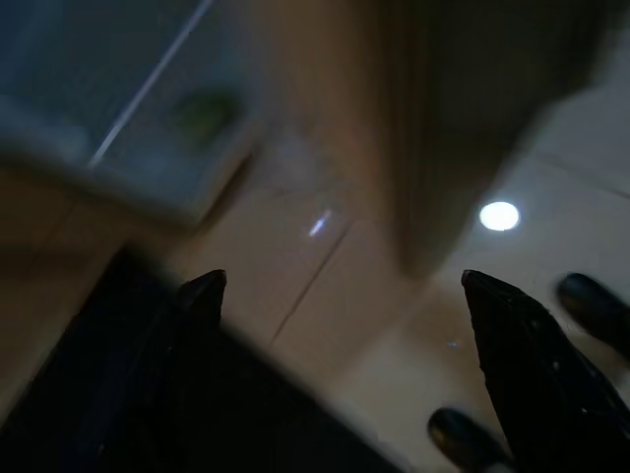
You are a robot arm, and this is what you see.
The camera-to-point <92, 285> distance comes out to 33.6 inches.
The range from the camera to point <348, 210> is 29.5 inches.
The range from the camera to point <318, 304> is 28.4 inches.
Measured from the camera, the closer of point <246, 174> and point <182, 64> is point <182, 64>.
